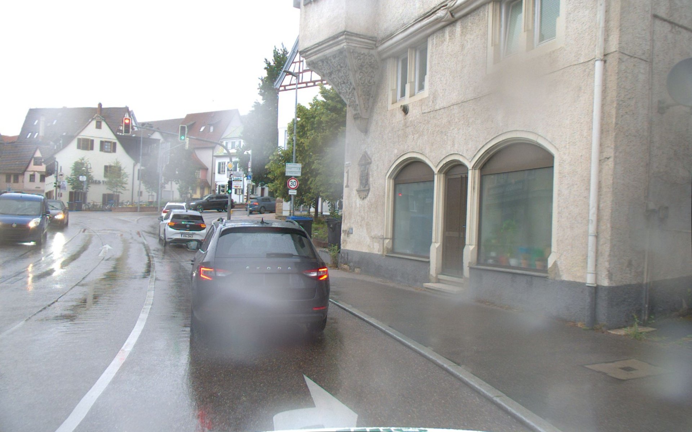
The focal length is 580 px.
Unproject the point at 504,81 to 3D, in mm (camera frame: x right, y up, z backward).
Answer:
(2705, 2214, -10331)

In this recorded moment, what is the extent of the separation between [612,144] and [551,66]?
6.01 feet

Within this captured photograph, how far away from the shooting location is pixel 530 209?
416 inches

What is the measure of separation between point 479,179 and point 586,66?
3075 mm

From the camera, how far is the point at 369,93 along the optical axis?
49.9 ft

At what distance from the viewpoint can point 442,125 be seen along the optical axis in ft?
39.8

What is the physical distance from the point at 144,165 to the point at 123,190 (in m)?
14.8

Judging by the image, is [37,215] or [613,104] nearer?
[613,104]

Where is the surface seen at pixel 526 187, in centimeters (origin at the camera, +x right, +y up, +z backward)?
(320, 43, -1064)

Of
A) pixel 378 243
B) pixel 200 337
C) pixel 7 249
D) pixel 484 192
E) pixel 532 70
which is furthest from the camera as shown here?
pixel 7 249

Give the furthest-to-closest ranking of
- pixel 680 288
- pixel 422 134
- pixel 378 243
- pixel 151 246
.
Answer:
pixel 151 246 > pixel 378 243 > pixel 422 134 > pixel 680 288

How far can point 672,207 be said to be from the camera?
28.5ft

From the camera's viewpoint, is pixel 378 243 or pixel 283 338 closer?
pixel 283 338

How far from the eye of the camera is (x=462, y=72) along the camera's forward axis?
11.6m

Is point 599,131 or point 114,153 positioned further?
point 114,153

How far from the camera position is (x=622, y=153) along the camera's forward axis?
26.4 feet

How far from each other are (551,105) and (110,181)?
6767 cm

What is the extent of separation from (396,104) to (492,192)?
13.7ft

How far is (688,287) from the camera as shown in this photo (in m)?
8.99

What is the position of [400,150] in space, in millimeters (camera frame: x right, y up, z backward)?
(1170, 1414, -13887)

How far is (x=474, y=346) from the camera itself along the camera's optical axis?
10994mm

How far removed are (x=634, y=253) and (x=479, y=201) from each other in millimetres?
3388

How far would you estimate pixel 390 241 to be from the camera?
47.2 feet
